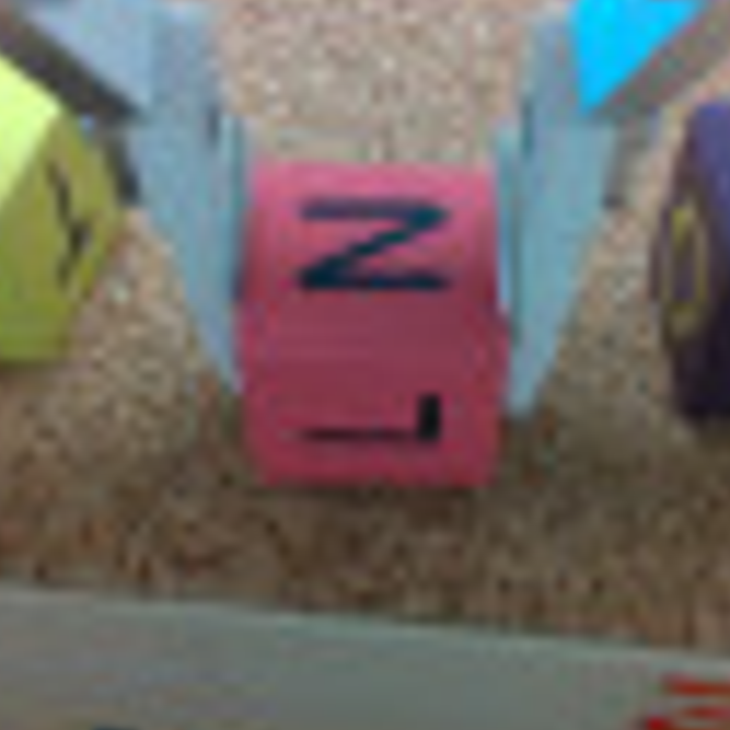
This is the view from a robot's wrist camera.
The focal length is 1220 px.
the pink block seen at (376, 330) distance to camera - 164 millimetres
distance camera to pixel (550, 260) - 161 millimetres
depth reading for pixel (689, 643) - 168 millimetres
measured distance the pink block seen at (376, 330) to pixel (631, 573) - 51 millimetres
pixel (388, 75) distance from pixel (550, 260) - 84 millimetres
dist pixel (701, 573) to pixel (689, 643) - 10 millimetres
